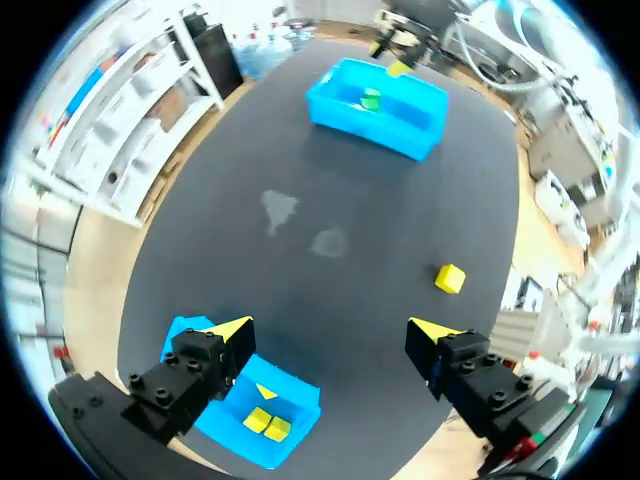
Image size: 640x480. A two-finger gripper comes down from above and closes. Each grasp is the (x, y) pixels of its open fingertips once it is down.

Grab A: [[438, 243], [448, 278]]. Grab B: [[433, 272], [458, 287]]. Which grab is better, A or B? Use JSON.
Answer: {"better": "B", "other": "finger_hits_object"}

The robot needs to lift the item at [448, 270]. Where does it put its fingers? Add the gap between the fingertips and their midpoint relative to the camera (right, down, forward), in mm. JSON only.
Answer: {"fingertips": [[429, 267], [460, 293]], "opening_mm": 72, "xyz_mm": [178, 56, 283]}

